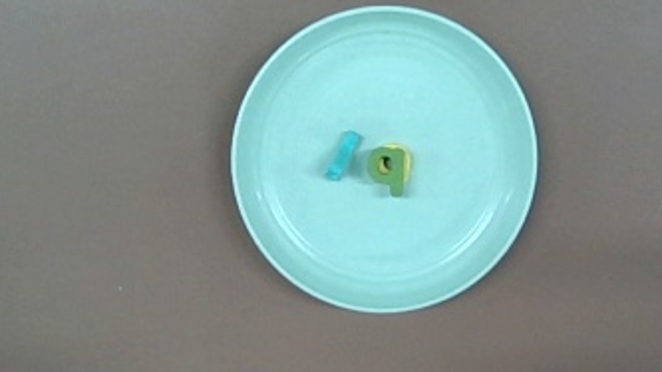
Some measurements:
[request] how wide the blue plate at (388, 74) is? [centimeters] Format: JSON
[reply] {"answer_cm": 19.8}
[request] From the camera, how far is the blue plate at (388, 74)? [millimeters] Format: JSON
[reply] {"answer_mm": 502}
